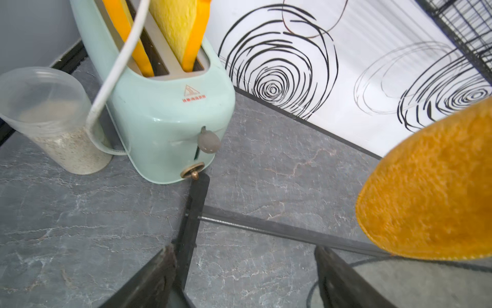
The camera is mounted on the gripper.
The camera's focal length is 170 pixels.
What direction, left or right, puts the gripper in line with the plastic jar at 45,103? Hmm, left.
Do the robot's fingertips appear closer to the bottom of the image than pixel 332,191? Yes.
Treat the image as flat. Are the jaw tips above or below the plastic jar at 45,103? The jaw tips appear below the plastic jar at 45,103 in the image.
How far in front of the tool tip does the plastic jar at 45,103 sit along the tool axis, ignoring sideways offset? 4.1 inches.
